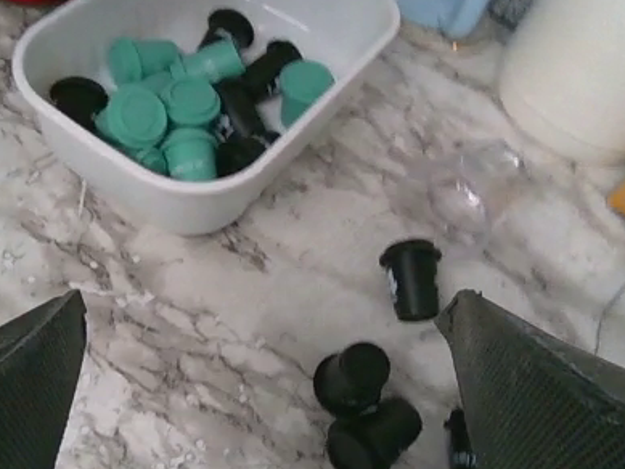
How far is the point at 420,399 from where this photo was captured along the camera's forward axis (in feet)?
1.151

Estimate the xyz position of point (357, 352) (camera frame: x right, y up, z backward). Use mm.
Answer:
(22, -58, -311)

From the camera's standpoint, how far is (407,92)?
0.491 metres

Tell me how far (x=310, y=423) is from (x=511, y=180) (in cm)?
23.1

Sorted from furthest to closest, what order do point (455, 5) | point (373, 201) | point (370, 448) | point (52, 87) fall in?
point (455, 5), point (373, 201), point (52, 87), point (370, 448)

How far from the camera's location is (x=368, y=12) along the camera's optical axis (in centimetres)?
45.5

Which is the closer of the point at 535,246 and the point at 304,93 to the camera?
the point at 304,93

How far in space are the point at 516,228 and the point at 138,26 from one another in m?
0.295

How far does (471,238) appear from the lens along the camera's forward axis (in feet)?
1.383

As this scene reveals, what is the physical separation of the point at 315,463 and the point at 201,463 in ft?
0.188

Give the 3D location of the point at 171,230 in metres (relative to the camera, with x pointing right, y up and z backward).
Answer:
(-0.082, 0.002, -0.364)

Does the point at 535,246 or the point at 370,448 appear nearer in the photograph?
the point at 370,448

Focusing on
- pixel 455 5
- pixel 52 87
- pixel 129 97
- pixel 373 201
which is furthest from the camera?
pixel 455 5

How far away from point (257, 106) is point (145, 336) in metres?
0.185

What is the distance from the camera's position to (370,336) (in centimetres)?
36.5

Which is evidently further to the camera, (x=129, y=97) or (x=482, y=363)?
(x=129, y=97)

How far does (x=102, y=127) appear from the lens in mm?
371

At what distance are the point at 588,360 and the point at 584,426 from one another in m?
0.019

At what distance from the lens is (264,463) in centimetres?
31.3

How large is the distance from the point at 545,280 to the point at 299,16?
0.266 metres

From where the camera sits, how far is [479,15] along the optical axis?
0.472 metres

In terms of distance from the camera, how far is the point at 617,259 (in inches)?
17.33

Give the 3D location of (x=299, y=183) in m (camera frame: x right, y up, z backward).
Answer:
(-0.009, 0.033, -0.417)
